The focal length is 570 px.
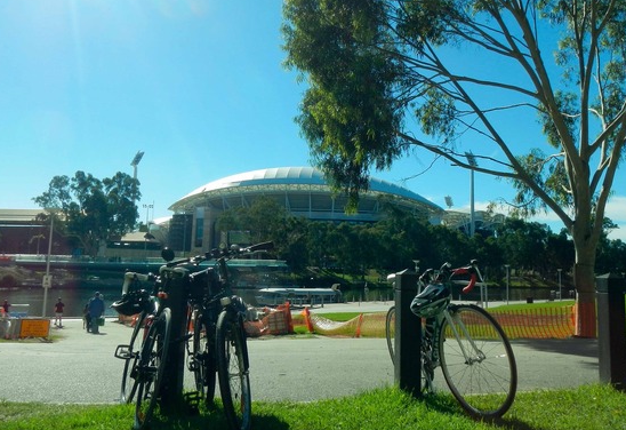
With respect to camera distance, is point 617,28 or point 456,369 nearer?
point 456,369

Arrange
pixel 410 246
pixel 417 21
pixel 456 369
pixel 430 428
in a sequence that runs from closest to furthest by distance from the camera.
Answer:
pixel 430 428 → pixel 456 369 → pixel 417 21 → pixel 410 246

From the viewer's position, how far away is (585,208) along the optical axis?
1494 cm

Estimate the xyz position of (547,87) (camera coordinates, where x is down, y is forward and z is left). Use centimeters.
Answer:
(-325, 1457, -600)

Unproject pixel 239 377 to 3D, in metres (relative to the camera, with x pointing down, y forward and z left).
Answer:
(1.10, 3.87, 0.50)

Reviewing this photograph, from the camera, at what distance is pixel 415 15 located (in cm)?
1495

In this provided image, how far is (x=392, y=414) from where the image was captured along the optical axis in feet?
13.1

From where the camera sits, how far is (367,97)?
1435 centimetres

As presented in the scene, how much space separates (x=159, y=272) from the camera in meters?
4.53

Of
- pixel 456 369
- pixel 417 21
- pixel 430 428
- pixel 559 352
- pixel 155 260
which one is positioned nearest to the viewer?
pixel 430 428

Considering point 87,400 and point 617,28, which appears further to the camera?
point 617,28

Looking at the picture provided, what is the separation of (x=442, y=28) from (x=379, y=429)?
44.2 feet

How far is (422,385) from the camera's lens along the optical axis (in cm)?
474

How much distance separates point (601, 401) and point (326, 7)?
12.6 metres

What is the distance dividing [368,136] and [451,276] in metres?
10.1

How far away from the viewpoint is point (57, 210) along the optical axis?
7188 cm

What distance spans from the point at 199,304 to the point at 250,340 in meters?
11.0

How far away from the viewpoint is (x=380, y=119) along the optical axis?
1443 centimetres

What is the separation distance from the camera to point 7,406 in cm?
475

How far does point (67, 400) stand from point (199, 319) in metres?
1.91

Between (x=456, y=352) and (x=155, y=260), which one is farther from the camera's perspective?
(x=155, y=260)

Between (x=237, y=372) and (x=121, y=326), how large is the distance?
2734 centimetres

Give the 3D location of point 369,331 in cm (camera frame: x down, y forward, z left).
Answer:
(358, 1769, -175)
